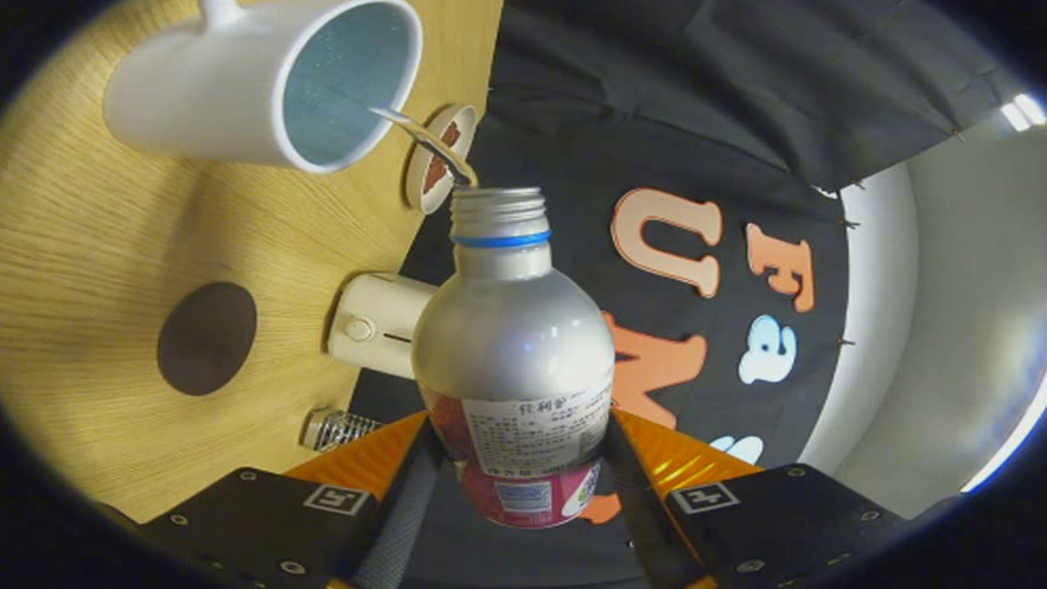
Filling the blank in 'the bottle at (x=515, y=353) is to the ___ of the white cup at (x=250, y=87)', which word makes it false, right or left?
Left.
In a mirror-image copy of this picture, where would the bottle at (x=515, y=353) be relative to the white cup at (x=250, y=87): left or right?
Left.
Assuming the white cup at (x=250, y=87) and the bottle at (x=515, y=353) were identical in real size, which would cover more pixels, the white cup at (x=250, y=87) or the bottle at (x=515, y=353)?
The white cup.
